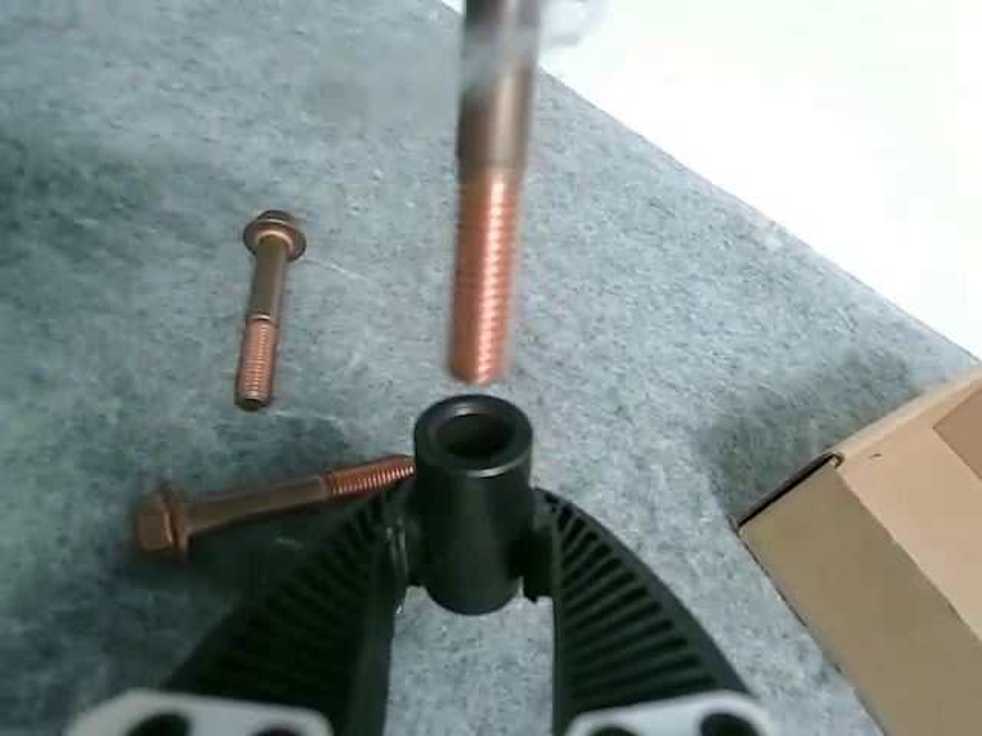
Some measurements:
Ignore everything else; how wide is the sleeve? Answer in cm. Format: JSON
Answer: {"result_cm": 2.1}
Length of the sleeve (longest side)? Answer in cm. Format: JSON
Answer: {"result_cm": 3.9}
